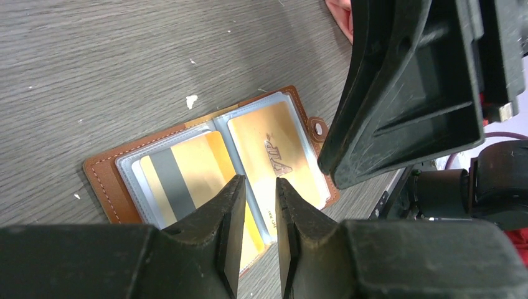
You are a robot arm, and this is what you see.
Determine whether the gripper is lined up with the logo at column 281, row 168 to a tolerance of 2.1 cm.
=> no
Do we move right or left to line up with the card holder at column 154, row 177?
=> left
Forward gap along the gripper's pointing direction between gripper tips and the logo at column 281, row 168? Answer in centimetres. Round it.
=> about 3 cm
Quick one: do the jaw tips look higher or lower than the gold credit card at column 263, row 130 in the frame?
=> lower
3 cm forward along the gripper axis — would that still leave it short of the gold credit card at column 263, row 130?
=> yes
